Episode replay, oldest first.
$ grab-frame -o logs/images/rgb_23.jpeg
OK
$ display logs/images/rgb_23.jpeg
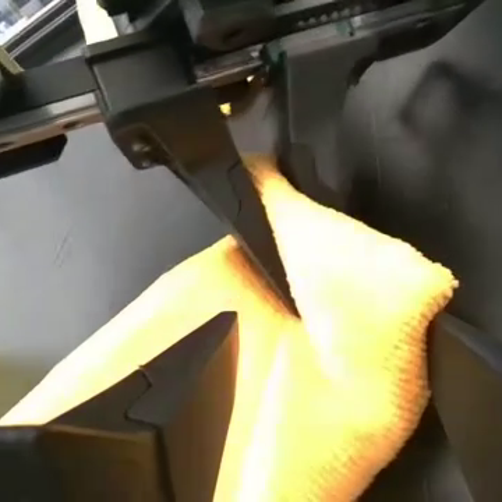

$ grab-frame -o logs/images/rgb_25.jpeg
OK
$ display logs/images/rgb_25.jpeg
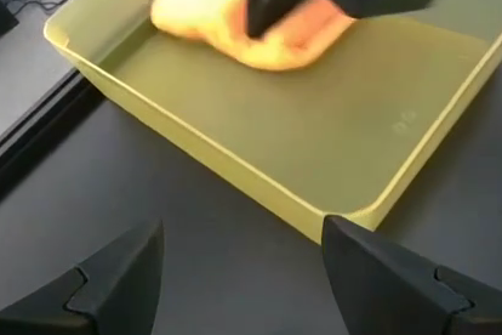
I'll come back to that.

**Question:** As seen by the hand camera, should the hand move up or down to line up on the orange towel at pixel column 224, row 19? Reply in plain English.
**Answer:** Up, in the image.

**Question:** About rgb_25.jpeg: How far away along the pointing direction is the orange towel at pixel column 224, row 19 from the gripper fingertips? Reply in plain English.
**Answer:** The orange towel at pixel column 224, row 19: 20.6 centimetres.

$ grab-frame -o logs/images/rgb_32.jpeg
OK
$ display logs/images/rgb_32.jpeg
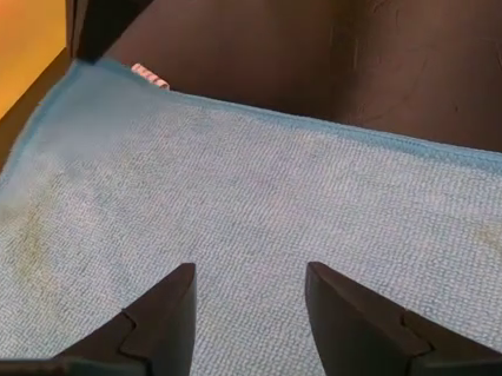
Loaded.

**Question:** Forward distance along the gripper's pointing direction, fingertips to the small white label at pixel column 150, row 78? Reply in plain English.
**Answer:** Roughly 17.4 centimetres ahead of the tips.

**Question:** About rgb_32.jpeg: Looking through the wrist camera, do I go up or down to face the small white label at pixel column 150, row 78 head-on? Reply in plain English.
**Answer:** Up, in the image.

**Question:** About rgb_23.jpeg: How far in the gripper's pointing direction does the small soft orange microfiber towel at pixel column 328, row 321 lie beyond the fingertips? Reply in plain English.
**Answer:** The small soft orange microfiber towel at pixel column 328, row 321: 1.2 centimetres.

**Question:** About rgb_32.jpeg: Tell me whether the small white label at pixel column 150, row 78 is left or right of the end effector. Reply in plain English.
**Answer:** Left.

